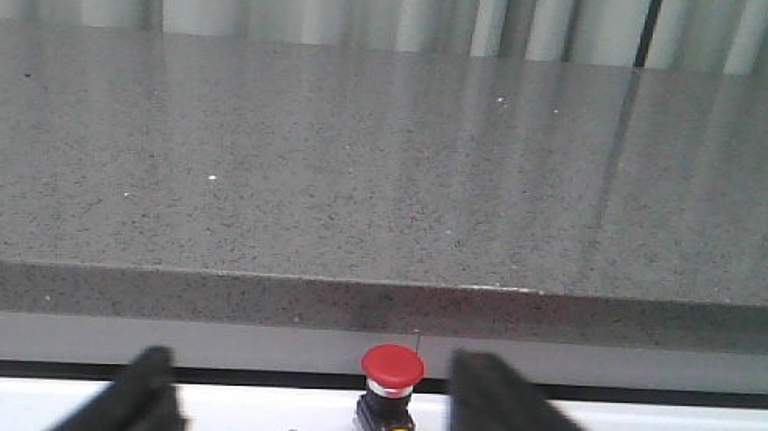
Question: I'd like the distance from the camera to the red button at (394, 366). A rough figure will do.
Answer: Around 47 cm.

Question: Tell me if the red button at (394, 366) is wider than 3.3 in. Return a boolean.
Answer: False

